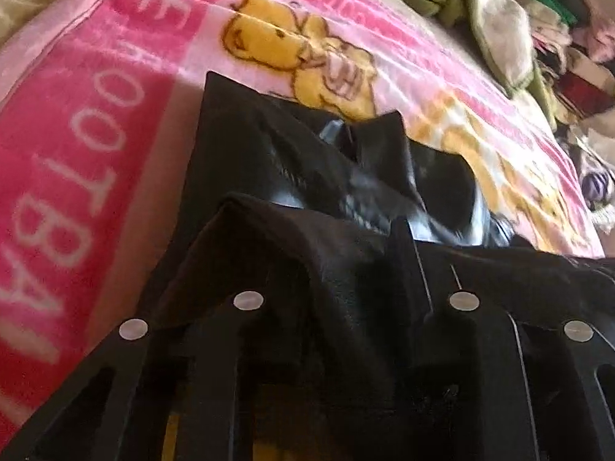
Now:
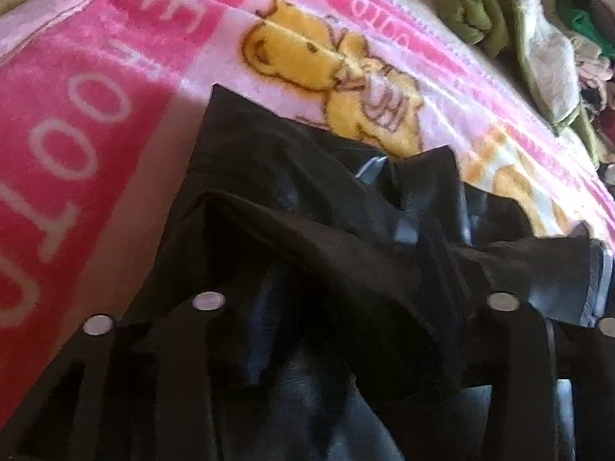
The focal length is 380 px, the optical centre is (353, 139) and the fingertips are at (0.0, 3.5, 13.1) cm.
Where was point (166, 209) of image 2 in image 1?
[180, 168]
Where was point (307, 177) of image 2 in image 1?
[281, 136]
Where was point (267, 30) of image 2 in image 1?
[241, 21]
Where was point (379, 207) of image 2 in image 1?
[337, 160]
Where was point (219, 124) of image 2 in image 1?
[215, 103]
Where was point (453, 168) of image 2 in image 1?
[401, 128]
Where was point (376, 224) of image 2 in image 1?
[335, 172]
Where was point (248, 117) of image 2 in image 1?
[235, 96]
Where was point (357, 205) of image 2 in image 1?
[320, 158]
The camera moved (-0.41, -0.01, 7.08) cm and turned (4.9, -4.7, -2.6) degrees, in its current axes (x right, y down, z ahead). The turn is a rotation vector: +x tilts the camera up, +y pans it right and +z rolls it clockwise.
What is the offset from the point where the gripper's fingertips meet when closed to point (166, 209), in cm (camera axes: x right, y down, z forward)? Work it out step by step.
Match in image 1: (180, 168)
Lens distortion: noticeable, but triangulation still works here
Without the rotation = (180, 168) rotated by (-4.9, 4.7, 2.6) degrees = (213, 192)
Disparity in x = 213 - 166 = 47 px
Pixels from centre = 213 - 353 = -140 px
Depth = (focal length × move right - pixels from centre × move ahead) / disparity = (380 × (-0.41) - (-140) × 7.08) / 47 = (-155.8 - (-991.2)) / 47 = 835.4 / 47 = 17.8 cm
Right of the camera ≈ -9.7 cm
Down from the camera ≈ 3.6 cm
Offset = (right, down, depth) - fingertips = (-9.7, 3.6, 17.8) - (0.0, 3.5, 13.1) = (-9.7, 0.1, 4.7) cm
Would closing now pinch that exact spot? no
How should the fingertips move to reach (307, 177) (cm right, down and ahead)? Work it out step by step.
Match in image 1: (281, 136)
Lens distortion: too large to triangulate
Depth ≈ 18.0 cm
Right of the camera = (x - centre x) × depth / focal length = (307 - 353) × 18.0 / 380 = -2.2 cm
Down from the camera = (y - centre y) × depth / focal length = (177 - 139) × 18.0 / 380 = 1.8 cm
Offset = (right, down, depth) - fingertips = (-2.2, 1.8, 18.0) - (0.0, 3.5, 13.1) = (-2.2, -1.7, 4.9) cm
Would closing now pinch that exact spot? no
